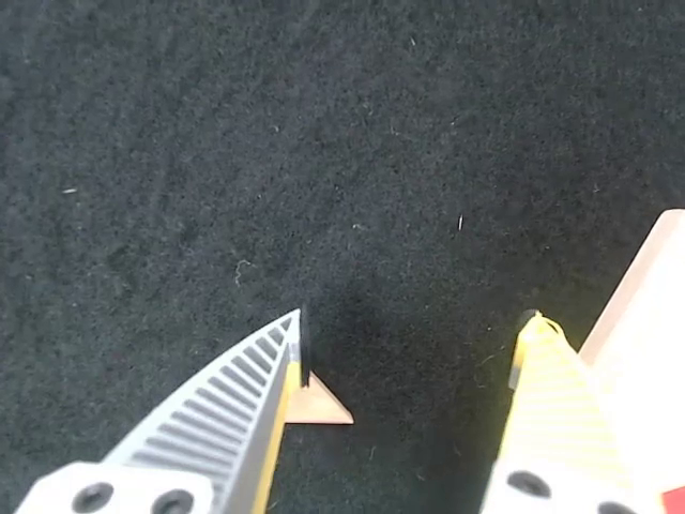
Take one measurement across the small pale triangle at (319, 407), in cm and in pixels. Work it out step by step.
Actual span ≈ 1.3 cm
Endpoints: (319, 423), (320, 380)
Apparent span = √((320 - 319)² + (423 - 380)²) = 43 px
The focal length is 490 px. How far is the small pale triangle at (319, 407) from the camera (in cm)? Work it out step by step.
Distance = focal length · actual span / apparent span = 490 · 1.3 / 43 = 14.8 cm
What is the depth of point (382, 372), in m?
0.148
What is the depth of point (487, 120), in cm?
14.7
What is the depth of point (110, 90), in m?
0.136
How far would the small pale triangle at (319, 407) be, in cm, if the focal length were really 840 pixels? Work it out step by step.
Distance = focal length · actual span / apparent span = 840 · 1.3 / 43 = 25.4 cm
